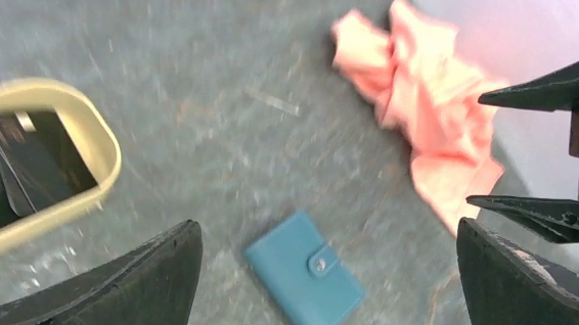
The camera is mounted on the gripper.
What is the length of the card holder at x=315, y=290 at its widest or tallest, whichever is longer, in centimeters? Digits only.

10.3

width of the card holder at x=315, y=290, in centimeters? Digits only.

7.3

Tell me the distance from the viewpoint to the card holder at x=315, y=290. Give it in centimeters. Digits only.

39.8

